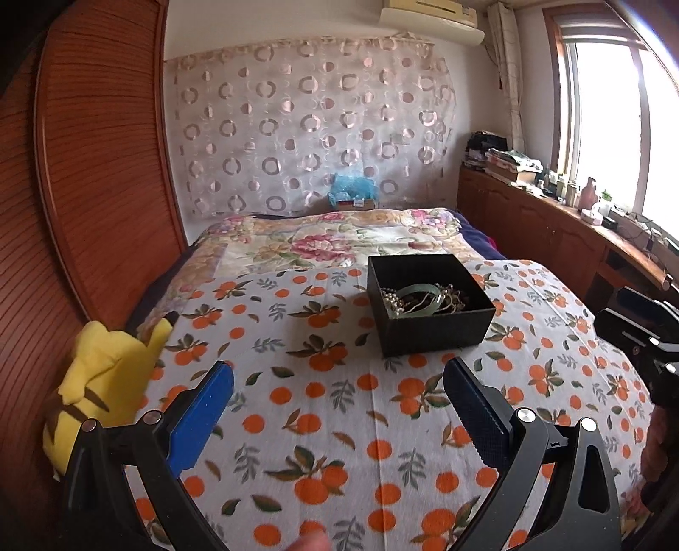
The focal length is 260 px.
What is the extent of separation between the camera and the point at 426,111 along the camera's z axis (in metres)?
1.665

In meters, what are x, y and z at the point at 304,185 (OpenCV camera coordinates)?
(-0.277, -0.823, 1.971)

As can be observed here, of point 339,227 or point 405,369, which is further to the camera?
point 339,227

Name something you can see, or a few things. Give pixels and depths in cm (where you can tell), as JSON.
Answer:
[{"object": "reddish wooden slatted wardrobe", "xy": [85, 178]}, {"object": "orange-print cloth", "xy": [323, 424], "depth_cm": 21.3}, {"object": "open black box", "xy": [429, 335], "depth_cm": 26.1}, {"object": "yellow plush toy", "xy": [106, 377]}, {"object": "pale green bangle", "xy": [418, 297]}]

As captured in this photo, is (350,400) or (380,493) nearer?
(380,493)

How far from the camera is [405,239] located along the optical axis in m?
1.204

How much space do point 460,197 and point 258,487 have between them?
2.431 meters

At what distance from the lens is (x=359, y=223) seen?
1344 mm

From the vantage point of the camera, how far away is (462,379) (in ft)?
0.294

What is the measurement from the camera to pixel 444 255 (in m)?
0.349

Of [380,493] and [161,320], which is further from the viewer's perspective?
[161,320]

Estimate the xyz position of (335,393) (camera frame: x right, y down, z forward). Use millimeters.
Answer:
(-3, 103, 242)

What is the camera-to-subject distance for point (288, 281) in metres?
0.405

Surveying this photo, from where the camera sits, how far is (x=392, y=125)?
174.5 centimetres

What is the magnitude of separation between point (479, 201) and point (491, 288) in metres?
1.823

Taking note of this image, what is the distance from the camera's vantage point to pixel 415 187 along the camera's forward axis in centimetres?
203.1

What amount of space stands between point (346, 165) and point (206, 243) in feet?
4.297

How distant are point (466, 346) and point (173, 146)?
2.328m
